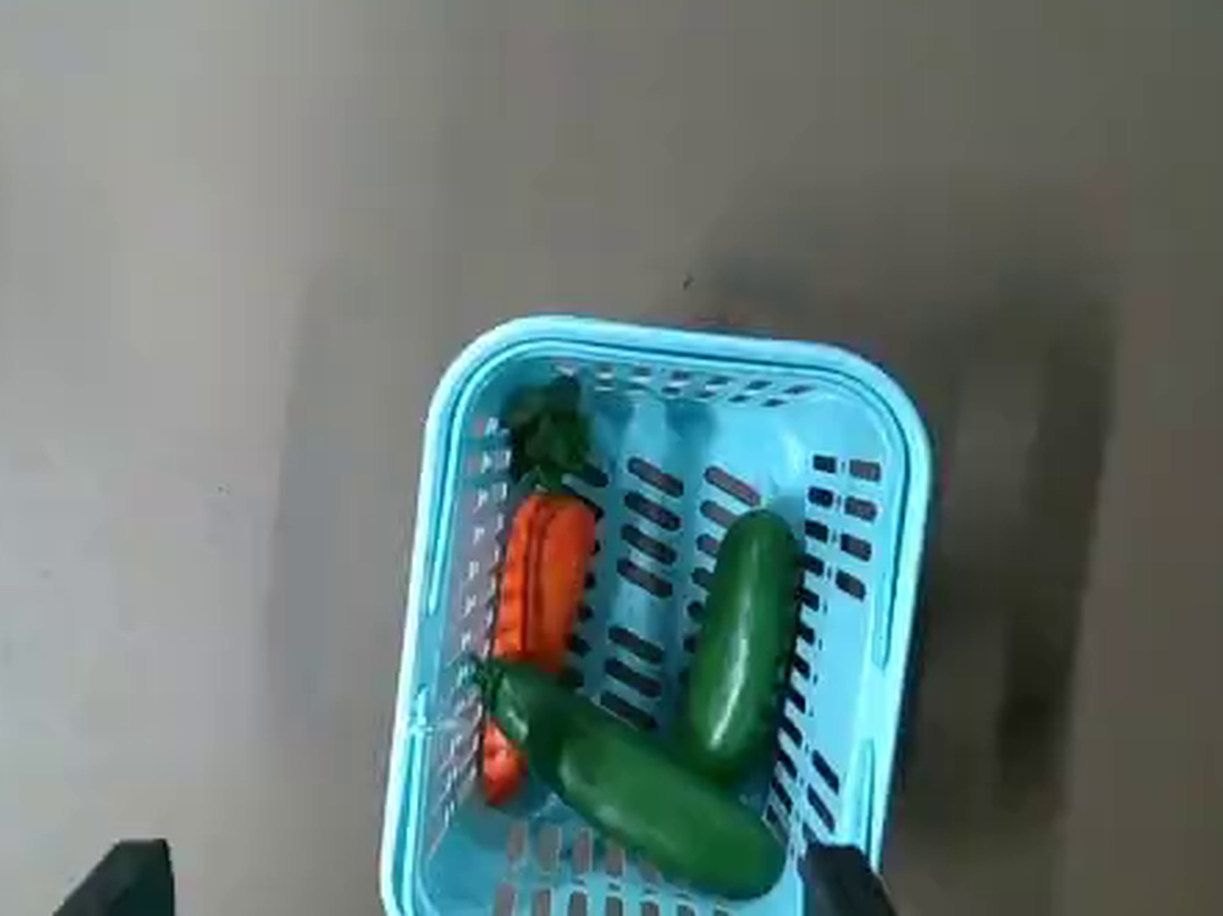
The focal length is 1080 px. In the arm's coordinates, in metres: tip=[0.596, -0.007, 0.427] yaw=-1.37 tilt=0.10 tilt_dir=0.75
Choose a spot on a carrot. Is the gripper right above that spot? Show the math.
Carrot: pixel (554, 527)
Spot straight below the gripper: (581, 563)
Offset right in the picture ~ -0.013 m
Offset up in the picture ~ 0.019 m
Picture right, in the arm's axes = (cos(yaw), sin(yaw)) = (cos(-1.37), sin(-1.37)) = (0.199, -0.980)
Picture up, in the arm's axes = (-sin(yaw), cos(yaw)) = (0.980, 0.199)
Move = offset right * picture right + offset up * picture up = -0.013 * (0.199, -0.980) + 0.019 * (0.980, 0.199) = (0.016, 0.017) m
Target = tip + move = (0.596, -0.007) + (0.016, 0.017) = (0.612, 0.010) m
Distance to move = sqrt(0.016**2 + 0.017**2) = 0.023 m
Lined up (within 0.02 m)? 0.023 >= 0.02, so no
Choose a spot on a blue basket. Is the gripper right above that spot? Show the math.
Blue basket: pixel (516, 903)
Spot straight below the gripper: (581, 563)
Offset right in the picture ~ -0.029 m
Offset up in the picture ~ -0.148 m
Picture right, in the arm's axes = (cos(yaw), sin(yaw)) = (cos(-1.37), sin(-1.37)) = (0.199, -0.980)
Picture up, in the arm's axes = (-sin(yaw), cos(yaw)) = (0.980, 0.199)
Move = offset right * picture right + offset up * picture up = -0.029 * (0.199, -0.980) + (-0.148) * (0.980, 0.199) = (-0.151, -0.001) m
Target = tip + move = (0.596, -0.007) + (-0.151, -0.001) = (0.445, -0.008) m
Distance to move = sqrt((-0.151)**2 + (-0.001)**2) = 0.151 m
Lined up (within 0.02 m)? 0.151 >= 0.02, so no
